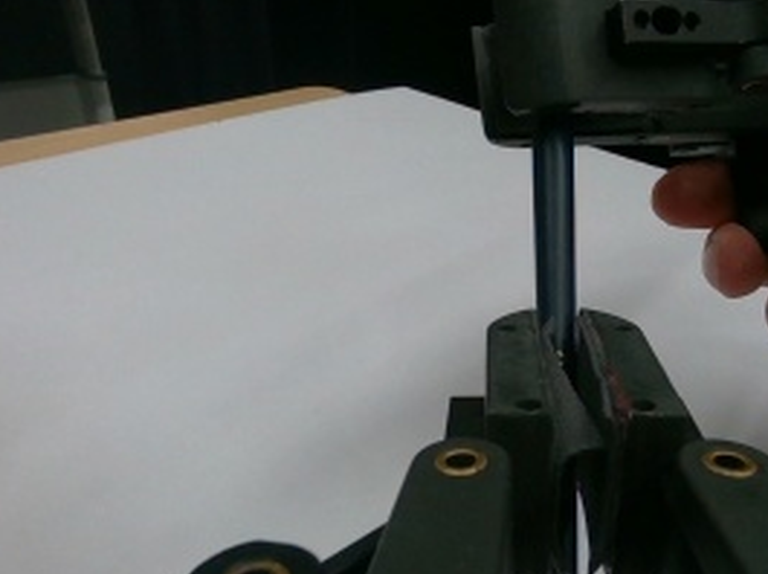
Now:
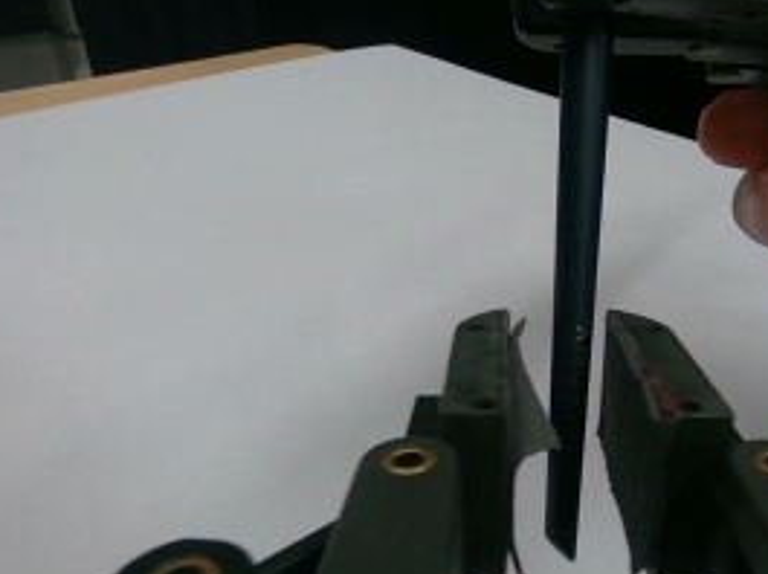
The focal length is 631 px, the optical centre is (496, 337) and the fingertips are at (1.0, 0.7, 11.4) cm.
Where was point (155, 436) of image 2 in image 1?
[175, 461]
